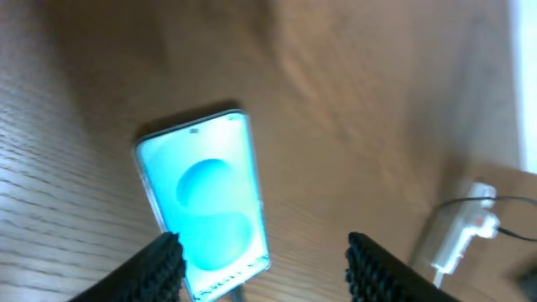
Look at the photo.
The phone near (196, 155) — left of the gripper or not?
Yes.

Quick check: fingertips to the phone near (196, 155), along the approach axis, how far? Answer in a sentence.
Moving straight along its axis, the tool tip reaches the level of the phone near (196, 155) after 8.0 cm.

